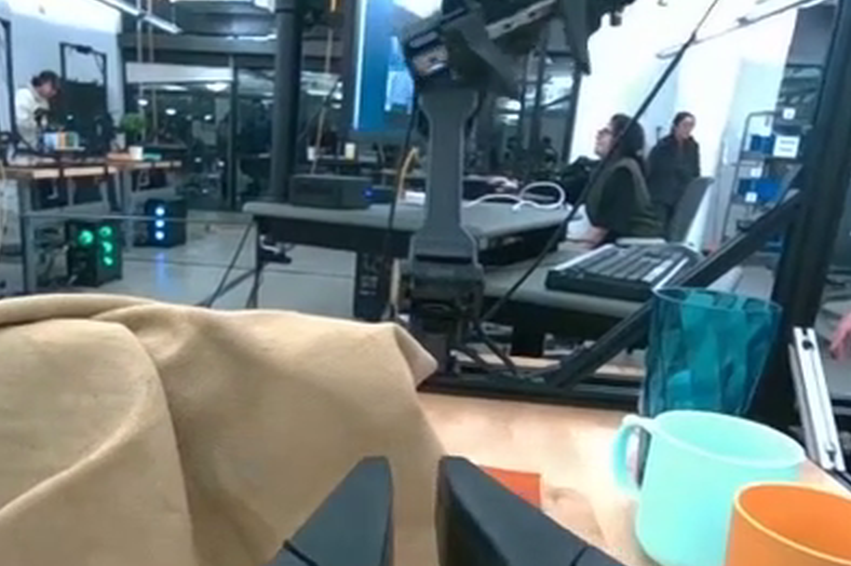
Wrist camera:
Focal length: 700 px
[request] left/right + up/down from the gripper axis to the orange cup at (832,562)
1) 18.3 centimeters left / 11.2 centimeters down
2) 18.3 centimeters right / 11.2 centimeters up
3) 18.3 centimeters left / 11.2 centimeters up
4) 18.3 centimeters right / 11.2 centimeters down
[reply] 4
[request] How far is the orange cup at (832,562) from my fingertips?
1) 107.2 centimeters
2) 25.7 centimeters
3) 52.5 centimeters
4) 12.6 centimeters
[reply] 2
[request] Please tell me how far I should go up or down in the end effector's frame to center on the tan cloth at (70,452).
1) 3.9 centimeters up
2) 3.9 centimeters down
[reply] 2
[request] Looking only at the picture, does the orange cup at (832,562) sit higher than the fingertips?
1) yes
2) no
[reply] 2
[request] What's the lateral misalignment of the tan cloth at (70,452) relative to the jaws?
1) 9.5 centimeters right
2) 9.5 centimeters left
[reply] 2
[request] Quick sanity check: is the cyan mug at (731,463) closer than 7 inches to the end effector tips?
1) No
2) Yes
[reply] 1
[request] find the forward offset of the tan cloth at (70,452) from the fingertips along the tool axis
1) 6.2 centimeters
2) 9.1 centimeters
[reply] 2
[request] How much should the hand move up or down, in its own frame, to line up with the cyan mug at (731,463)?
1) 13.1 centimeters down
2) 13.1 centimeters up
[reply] 1
